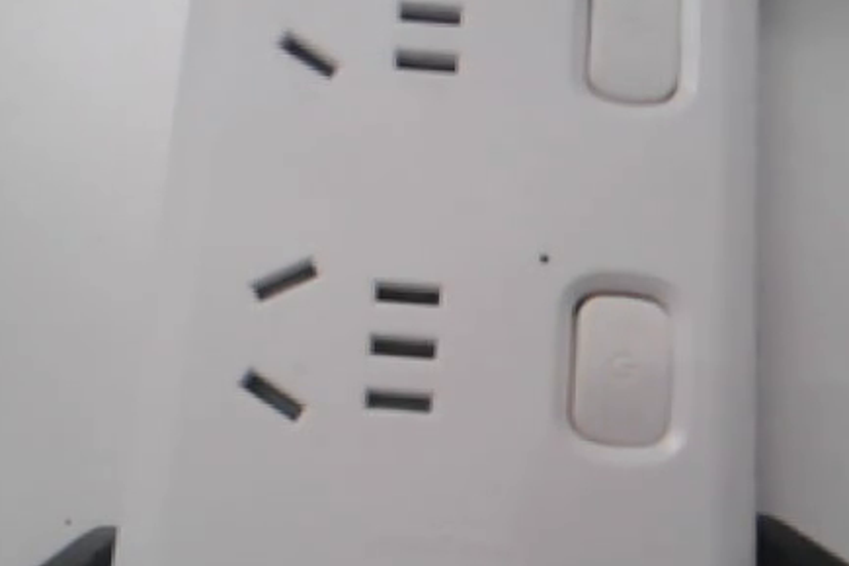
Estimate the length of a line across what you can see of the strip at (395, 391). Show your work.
Physical span ≈ 6.6 cm
Edges: (178, 390), (753, 393)
Span in the image = √((753 - 178)² + (393 - 390)²) = 575 px
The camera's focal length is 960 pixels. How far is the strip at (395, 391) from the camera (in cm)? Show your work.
Distance = focal length × physical span / span in the image = 960 × 6.6 / 575 = 11.0 cm
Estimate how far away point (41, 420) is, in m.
0.138
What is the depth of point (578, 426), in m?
0.107
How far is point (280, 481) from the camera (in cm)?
10.4
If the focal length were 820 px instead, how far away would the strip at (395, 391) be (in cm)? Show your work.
Distance = focal length × physical span / span in the image = 820 × 6.6 / 575 = 9.4 cm
